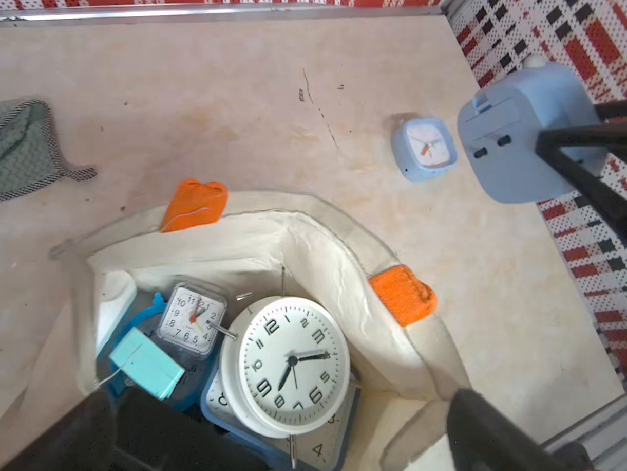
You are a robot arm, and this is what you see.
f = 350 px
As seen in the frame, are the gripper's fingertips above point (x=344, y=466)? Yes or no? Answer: yes
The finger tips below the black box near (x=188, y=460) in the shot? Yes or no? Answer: no
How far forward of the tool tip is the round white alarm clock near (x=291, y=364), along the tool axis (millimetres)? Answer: about 153 millimetres
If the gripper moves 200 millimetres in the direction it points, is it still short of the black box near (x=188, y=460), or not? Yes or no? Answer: no
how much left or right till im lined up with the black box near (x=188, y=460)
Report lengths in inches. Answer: left by 2.9 inches
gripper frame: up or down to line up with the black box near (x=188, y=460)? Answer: down
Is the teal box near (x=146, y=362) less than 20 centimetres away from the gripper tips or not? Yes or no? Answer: no
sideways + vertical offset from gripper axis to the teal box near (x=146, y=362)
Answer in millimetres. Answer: left by 119 millimetres, down by 161 millimetres
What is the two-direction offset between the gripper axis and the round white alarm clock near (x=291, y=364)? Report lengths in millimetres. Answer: right by 10 millimetres, down by 158 millimetres
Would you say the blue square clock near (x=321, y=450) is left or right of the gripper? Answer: right
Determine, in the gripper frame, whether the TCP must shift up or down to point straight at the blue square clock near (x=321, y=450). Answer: down
